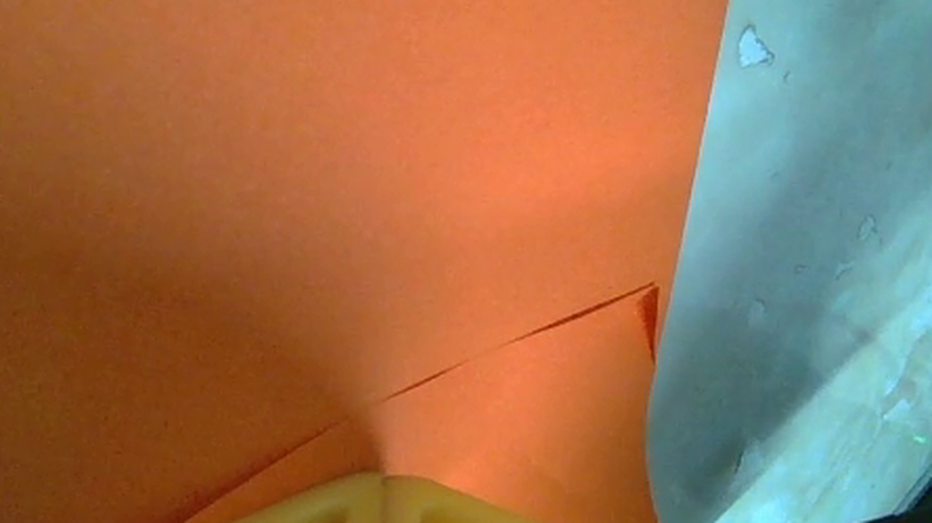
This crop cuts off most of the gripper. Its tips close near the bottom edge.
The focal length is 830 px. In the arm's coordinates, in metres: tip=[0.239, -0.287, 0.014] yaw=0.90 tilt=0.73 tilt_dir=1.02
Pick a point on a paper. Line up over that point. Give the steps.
Paper: at (264, 86)
Going straight down, the gripper lands at: (372, 510)
Error right in the image ≈ -0.013 m
Error up in the image ≈ 0.051 m
Image right, in the arm's axes = (cos(yaw), sin(yaw)) = (cos(0.90), sin(0.90)) = (0.622, 0.783)
Image up, in the arm's axes = (-sin(yaw), cos(yaw)) = (-0.783, 0.622)
Move = error right × image right + error up × image up = -0.013 × (0.622, 0.783) + 0.051 × (-0.783, 0.622) = (-0.048, 0.022) m
New position = tip + move = (0.239, -0.287) + (-0.048, 0.022) = (0.191, -0.265) m
Length of the move = √((-0.048)² + 0.022²) = 0.053 m
Lined up before moving (within 0.02 m)? 0.053 ≥ 0.02, so no
